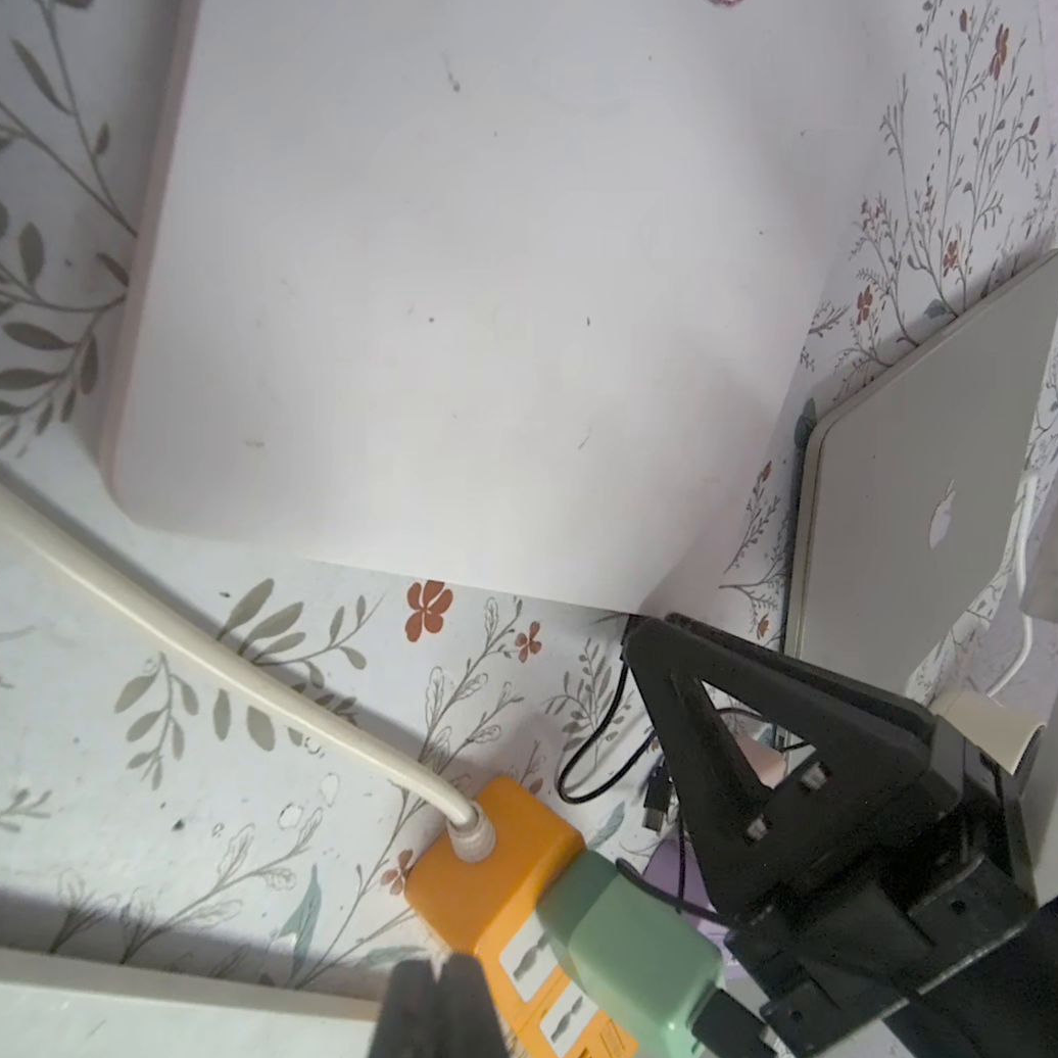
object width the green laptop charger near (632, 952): 3.1 cm
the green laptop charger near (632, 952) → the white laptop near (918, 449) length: 27.8 cm
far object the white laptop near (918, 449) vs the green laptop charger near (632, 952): The white laptop
